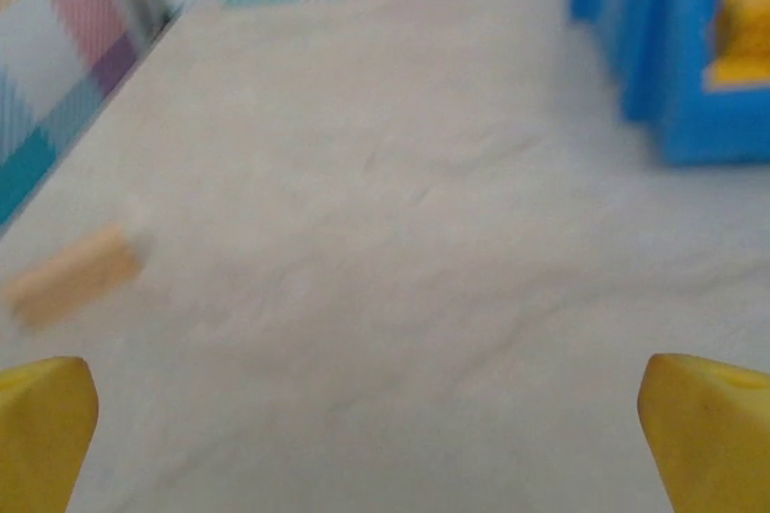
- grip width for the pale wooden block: 30 millimetres.
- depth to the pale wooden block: 275 millimetres.
